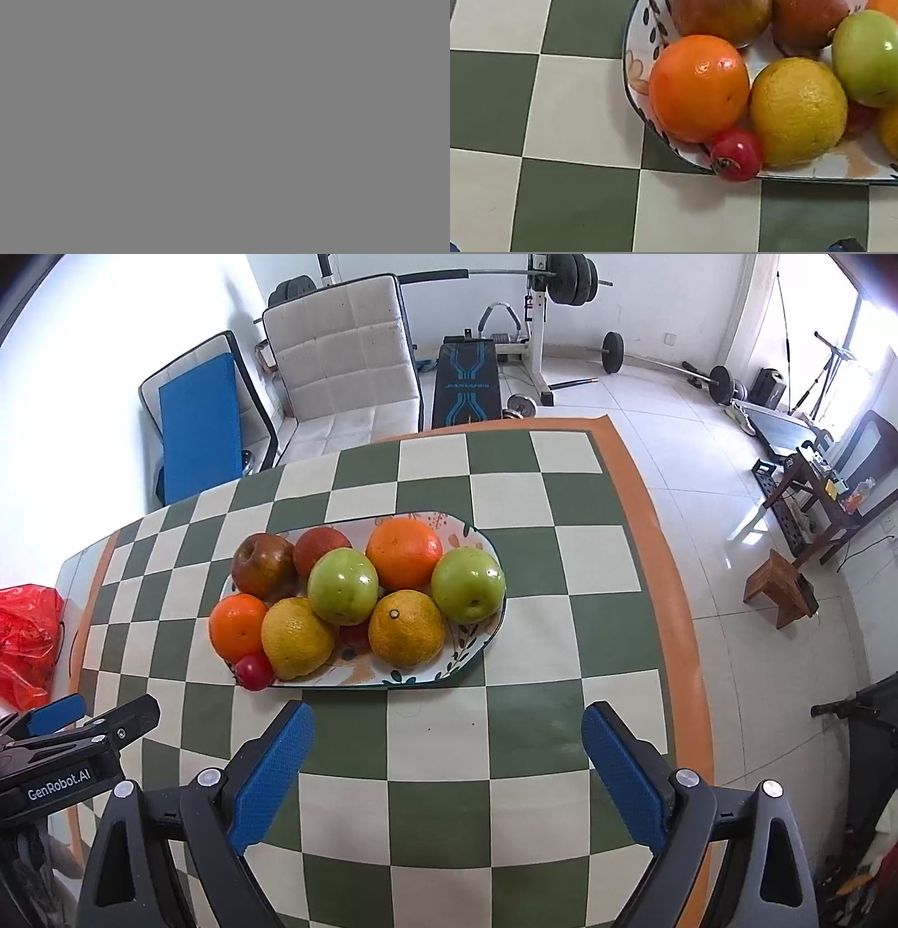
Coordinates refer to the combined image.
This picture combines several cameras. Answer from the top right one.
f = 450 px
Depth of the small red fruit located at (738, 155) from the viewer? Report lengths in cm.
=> approx. 23.5 cm
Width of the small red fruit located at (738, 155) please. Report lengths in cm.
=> approx. 2.8 cm
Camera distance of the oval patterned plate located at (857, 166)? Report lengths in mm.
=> approx. 262 mm
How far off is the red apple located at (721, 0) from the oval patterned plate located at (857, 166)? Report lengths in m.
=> approx. 0.135 m
